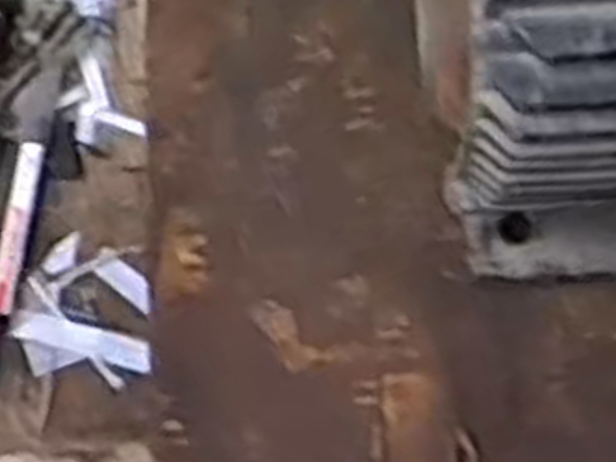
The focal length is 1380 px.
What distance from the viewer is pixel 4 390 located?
0.579m

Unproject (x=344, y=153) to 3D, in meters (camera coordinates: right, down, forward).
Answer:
(0.016, -0.035, 0.623)

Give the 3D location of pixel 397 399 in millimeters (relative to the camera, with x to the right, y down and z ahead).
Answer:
(36, 69, 573)

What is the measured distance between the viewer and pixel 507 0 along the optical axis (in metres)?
0.494

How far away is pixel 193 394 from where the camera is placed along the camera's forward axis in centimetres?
57.8

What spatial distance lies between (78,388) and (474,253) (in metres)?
0.176

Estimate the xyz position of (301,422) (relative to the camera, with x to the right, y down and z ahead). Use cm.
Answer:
(-0.3, 7.9, 57.4)

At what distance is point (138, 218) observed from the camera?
613mm

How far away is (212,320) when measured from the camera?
1.941 feet

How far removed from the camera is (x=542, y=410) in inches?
22.52

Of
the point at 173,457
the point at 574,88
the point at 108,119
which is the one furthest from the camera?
the point at 108,119

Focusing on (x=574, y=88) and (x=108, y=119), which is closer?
(x=574, y=88)

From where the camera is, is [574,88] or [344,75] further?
[344,75]

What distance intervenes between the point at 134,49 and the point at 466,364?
8.42 inches

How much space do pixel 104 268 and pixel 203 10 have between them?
5.26 inches

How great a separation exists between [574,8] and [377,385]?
0.574ft

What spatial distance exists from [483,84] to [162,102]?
17.7cm

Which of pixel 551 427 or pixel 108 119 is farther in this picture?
pixel 108 119

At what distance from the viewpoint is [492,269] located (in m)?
0.588

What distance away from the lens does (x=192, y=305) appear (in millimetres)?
594

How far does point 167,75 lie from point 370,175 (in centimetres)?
10.4

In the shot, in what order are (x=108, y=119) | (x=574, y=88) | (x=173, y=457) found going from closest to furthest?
(x=574, y=88), (x=173, y=457), (x=108, y=119)

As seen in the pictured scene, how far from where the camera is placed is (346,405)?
0.575 metres
